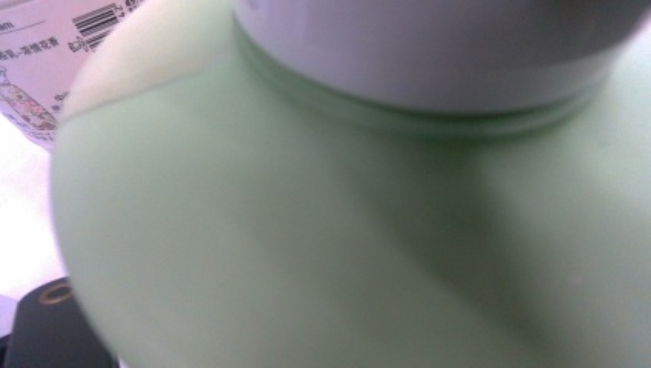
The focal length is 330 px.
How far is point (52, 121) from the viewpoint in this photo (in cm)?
9.0

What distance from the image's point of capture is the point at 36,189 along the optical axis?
0.250 meters
